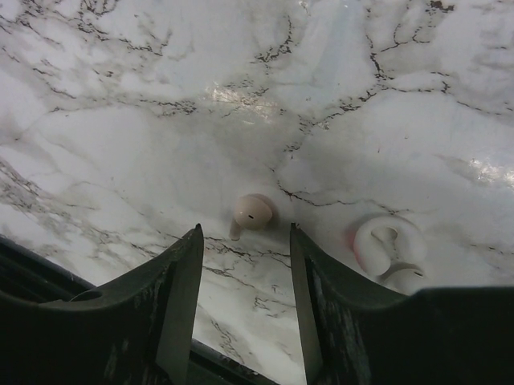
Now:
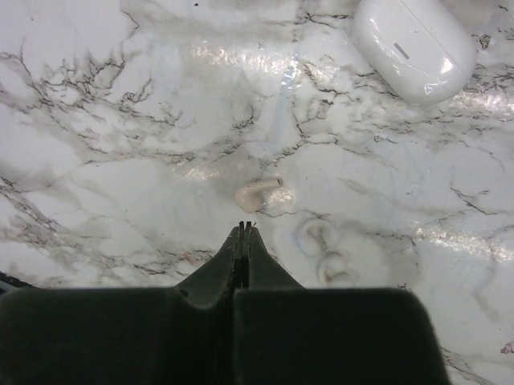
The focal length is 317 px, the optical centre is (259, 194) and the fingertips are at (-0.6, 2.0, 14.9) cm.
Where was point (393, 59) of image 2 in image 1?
out of view
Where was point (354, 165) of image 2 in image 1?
[474, 134]
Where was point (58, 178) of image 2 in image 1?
[24, 130]
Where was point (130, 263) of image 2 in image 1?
[127, 241]
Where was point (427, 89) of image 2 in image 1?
out of view
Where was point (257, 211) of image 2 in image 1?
[292, 195]
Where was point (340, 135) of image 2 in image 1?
[455, 77]
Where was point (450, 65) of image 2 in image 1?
out of view
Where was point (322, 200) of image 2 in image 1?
[401, 188]
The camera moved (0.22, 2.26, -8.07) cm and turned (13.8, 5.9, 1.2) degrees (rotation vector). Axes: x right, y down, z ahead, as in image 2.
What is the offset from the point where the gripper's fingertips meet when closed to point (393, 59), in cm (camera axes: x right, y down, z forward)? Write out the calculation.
In image 1: out of view, so can't triangulate
Depth ~ 15.5 cm
Right of the camera ~ 6.7 cm
Down from the camera ~ -6.7 cm
From the fingertips = (right, down, depth) - fingertips = (6.7, -6.7, 15.5) - (-0.6, 2.0, 14.9) = (7.3, -8.7, 0.6) cm
Between the fingers? no
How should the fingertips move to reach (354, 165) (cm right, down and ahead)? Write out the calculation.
In image 1: (474, 134)
Lens distortion: small
Without the rotation = (474, 134) rotated by (-13.8, -5.9, -1.2) degrees = (426, 209)
Shift in x = 426 - 354 = 72 px
Pixels from centre = 426 - 259 = 167 px
Depth = (focal length * move right - pixels from centre * move ahead) / shift = (317 * 0.22 - 167 * (-8.07)) / 72 = (69.74 - (-1347.69)) / 72 = 1417.43 / 72 = 19.7 cm
Right of the camera = (x - centre x) * depth / focal length = (354 - 259) * 19.7 / 317 = 5.9 cm
Down from the camera = (y - centre y) * depth / focal length = (165 - 194) * 19.7 / 317 = -1.8 cm
From the fingertips = (right, down, depth) - fingertips = (5.9, -1.8, 19.7) - (-0.6, 2.0, 14.9) = (6.5, -3.8, 4.8) cm
Between the fingers? no
